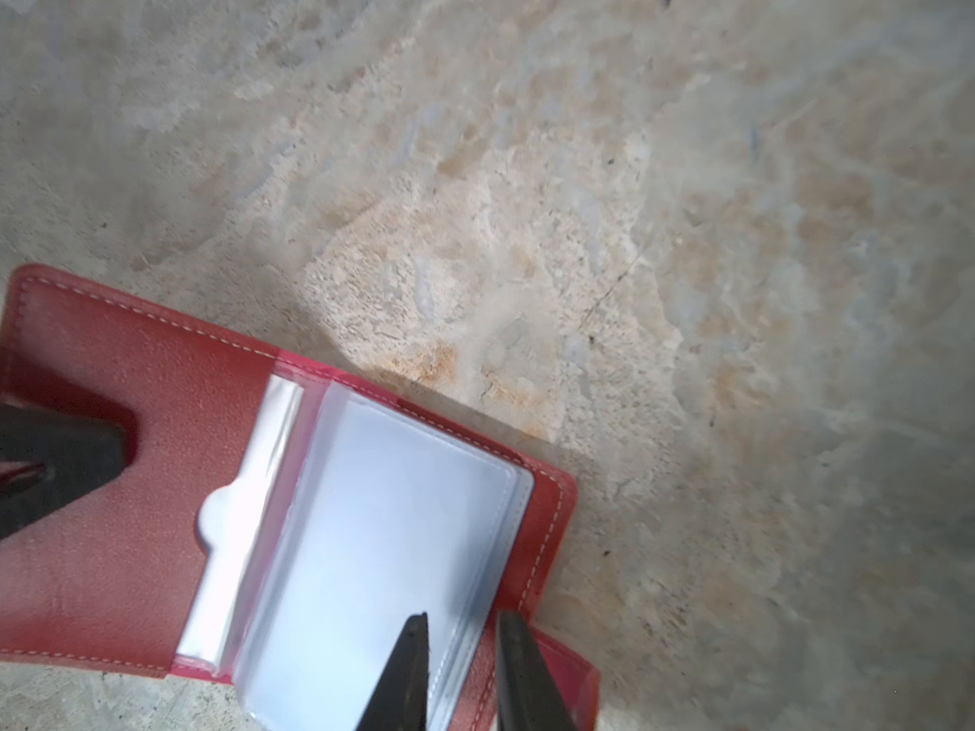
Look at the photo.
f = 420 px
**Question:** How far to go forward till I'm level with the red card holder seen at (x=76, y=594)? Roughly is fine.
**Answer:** 1 inch

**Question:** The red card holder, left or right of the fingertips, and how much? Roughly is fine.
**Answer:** 4 inches left

